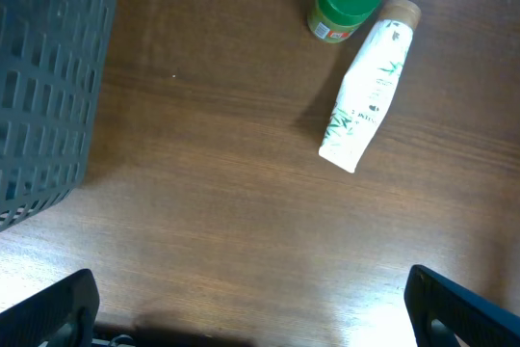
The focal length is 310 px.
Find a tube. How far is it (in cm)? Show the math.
Position in the image: (367, 90)
Edges: (346, 74), (394, 92)
Apparent size = √((394 − 346)² + (92 − 74)²) = 51 px
True size ≈ 6.3 cm
Depth = focal length × true size ÷ apparent size = 310 × 6.3 ÷ 51 = 38.3 cm
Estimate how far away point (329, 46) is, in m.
0.419
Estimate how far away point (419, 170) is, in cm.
43.1
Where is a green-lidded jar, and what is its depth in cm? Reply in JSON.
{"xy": [337, 15], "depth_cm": 34.4}
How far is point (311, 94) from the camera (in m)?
0.421
